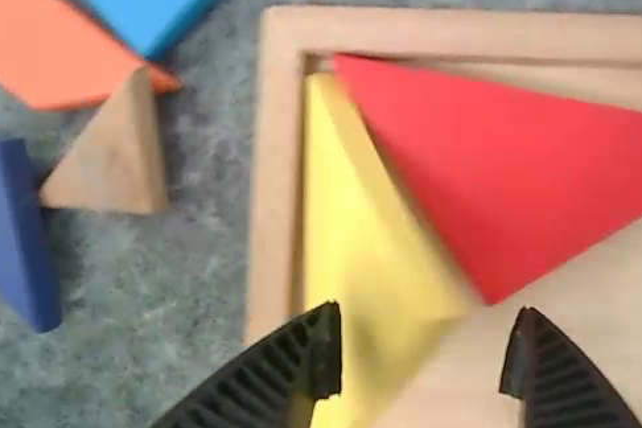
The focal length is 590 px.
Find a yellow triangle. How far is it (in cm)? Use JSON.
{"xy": [357, 262], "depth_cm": 12.6}
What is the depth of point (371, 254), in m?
0.121
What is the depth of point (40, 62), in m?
0.147
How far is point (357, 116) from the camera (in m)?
0.137
